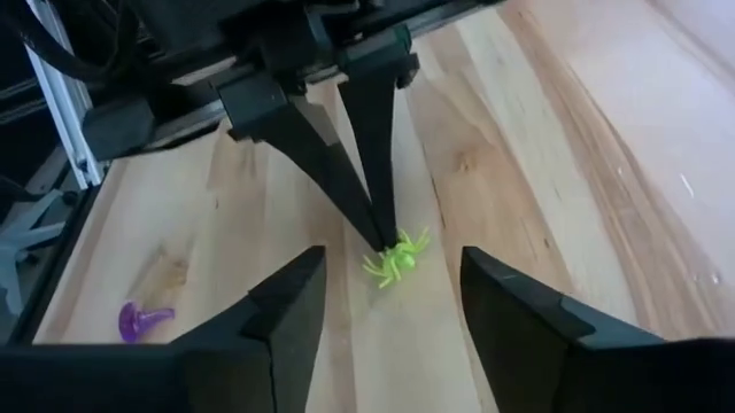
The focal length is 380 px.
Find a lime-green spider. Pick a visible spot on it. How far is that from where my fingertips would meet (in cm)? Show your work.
Where the fingertips would meet: pixel (401, 268), depth ≈ 10.9 cm
Lime-green spider: pixel (399, 256), depth ≈ 16.4 cm
Forward = object depth - fingertip depth = 16.4 - 10.9 = 5.5 cm
Right of the fingertips ≈ 0.4 cm
Down from the fingertips ≈ 0.4 cm
Distance = √(forward² + right² + down²) = √(5.5² + 0.4² + 0.4²) = 5.5 cm
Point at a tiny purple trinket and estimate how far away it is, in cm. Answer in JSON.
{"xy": [136, 321], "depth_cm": 18.3}
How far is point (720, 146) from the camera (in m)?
0.15
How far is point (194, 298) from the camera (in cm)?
18.7
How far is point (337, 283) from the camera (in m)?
0.17
